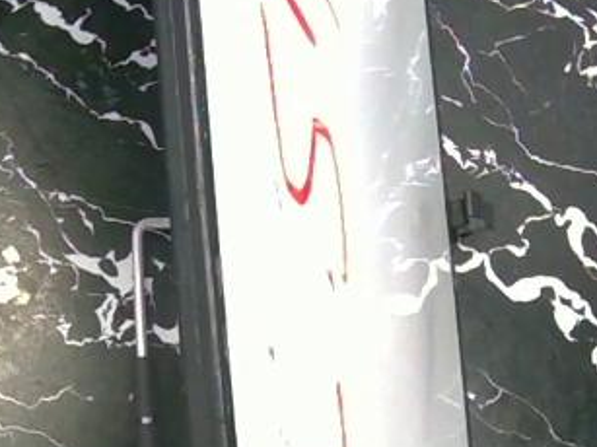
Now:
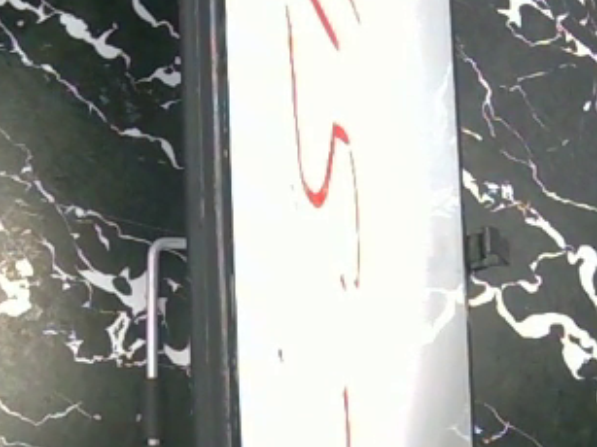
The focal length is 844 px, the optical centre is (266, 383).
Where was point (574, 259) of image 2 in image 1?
[561, 221]
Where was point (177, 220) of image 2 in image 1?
[160, 202]
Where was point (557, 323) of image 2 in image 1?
[547, 286]
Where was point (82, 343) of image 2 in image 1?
[72, 326]
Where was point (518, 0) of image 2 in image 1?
out of view
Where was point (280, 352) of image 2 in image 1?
moved
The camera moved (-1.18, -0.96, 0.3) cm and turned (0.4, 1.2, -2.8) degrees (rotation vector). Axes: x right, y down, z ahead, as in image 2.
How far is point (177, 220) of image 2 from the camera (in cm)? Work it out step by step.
Match in image 1: (160, 202)
Lens distortion: small
Corrected for the turn = (160, 202) rotated by (-0.4, -1.2, 2.8) degrees = (151, 202)
Shift in x = 151 - 177 = -26 px
Pixels from centre = 151 - 266 = -115 px
Depth = (focal length · move right - pixels from centre · move ahead) / shift = (844 · (-1.18) - (-115) · 0.3) / (-26) = (-995.92 - (-34.5)) / (-26) = -961.42 / (-26) = 37.0 cm
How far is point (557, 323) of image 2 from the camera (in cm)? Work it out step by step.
Match in image 1: (547, 286)
Lens distortion: small
Corrected for the turn = (547, 286) rotated by (-0.4, -1.2, 2.8) degrees = (532, 306)
Shift in x = 532 - 557 = -25 px
Pixels from centre = 532 - 266 = 266 px
Depth = (focal length · move right - pixels from centre · move ahead) / shift = (844 · (-1.18) - 266 · 0.3) / (-25) = (-995.92 - 79.8) / (-25) = -1075.72 / (-25) = 43.0 cm
